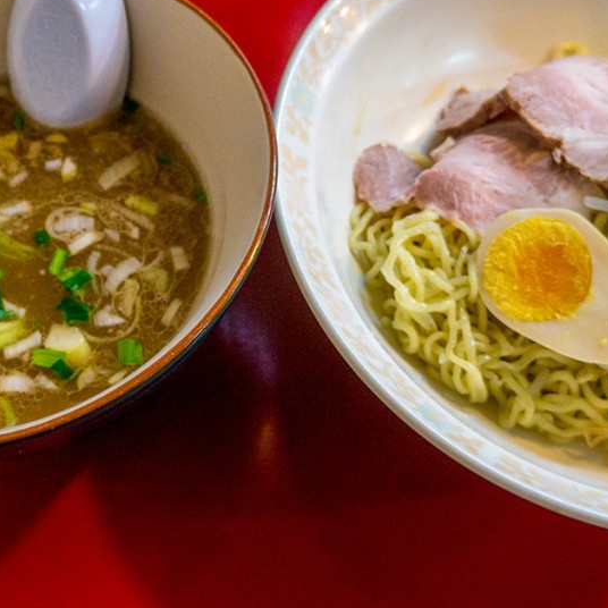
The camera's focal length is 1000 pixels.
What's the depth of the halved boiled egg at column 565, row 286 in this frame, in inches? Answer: Depth: 10.5in.
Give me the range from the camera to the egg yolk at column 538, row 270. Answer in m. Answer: About 0.270m.
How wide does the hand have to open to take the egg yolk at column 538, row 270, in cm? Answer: Just about 2.9cm.
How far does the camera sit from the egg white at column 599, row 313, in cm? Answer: It's about 26.4cm away.
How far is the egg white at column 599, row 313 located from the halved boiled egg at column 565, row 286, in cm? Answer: Best guess: 1.1cm.
